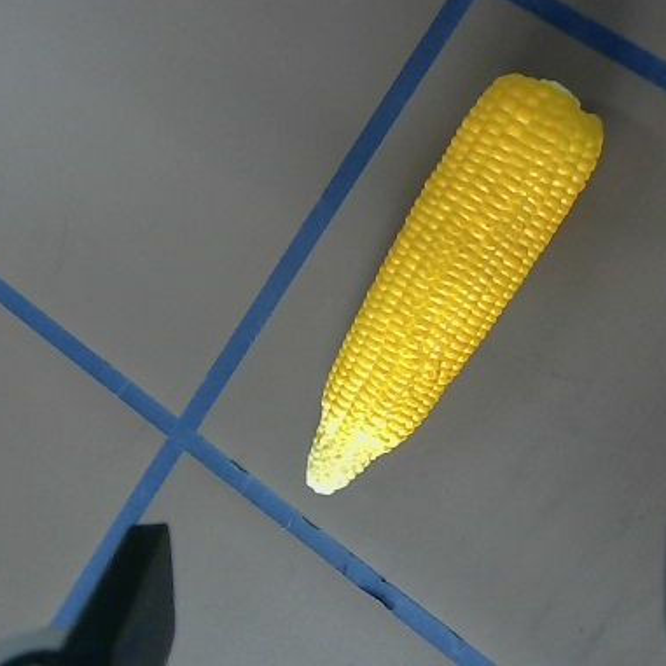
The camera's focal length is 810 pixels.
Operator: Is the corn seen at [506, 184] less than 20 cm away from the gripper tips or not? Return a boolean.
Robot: True
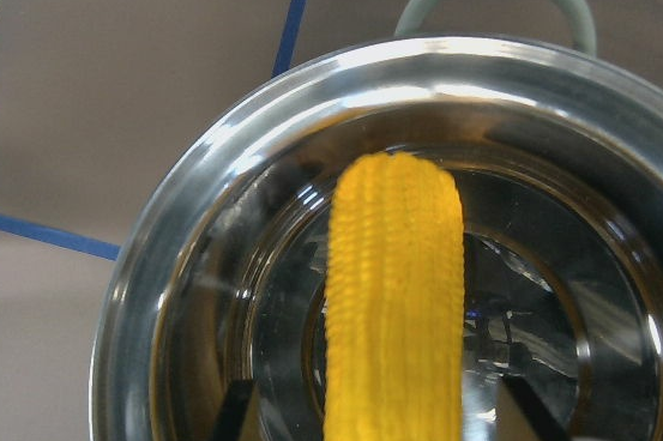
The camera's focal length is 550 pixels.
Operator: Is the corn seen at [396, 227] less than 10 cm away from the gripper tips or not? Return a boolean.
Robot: True
